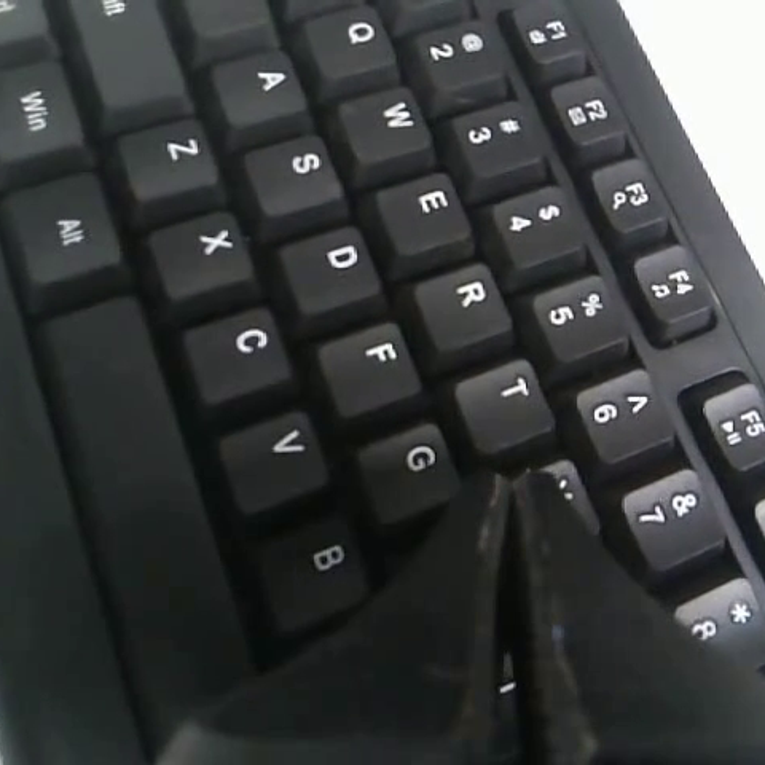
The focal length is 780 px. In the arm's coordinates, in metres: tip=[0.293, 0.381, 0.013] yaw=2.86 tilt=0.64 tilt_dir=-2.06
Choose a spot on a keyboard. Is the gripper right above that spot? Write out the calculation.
Keyboard: at (335, 258)
Going straight down, the gripper lands at: (504, 570)
Gap right in the picture ≈ -0.031 m
Gap up in the picture ≈ 0.052 m
Picture right, in the arm's axes = (cos(yaw), sin(yaw)) = (cos(2.86), sin(2.86)) = (-0.961, 0.278)
Picture up, in the arm's axes = (-sin(yaw), cos(yaw)) = (-0.278, -0.961)
Move = gap right × picture right + gap up × picture up = -0.031 × (-0.961, 0.278) + 0.052 × (-0.278, -0.961) = (0.015, -0.059) m
Target = tip + move = (0.293, 0.381) + (0.015, -0.059) = (0.308, 0.322) m
Distance to move = √(0.015² + (-0.059)²) = 0.061 m
Lined up (within 0.02 m)? 0.061 ≥ 0.02, so no
